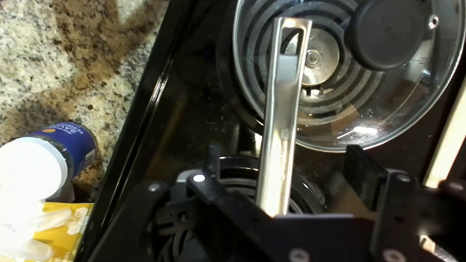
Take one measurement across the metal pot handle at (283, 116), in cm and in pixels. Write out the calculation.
Physical size: about 2.0 cm
Edge pixels: (265, 114), (296, 118)
Size in the image = sqrt((296 - 265)^2 + (118 - 114)^2) = 31 px
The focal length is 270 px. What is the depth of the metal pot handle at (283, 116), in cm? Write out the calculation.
Distance = focal length * physical size / size in the image = 270 * 2.0 / 31 = 17.4 cm
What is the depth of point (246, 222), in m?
0.09
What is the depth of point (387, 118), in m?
0.27
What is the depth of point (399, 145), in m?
0.30
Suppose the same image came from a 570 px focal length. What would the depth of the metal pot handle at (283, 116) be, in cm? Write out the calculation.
Distance = focal length * physical size / size in the image = 570 * 2.0 / 31 = 36.8 cm
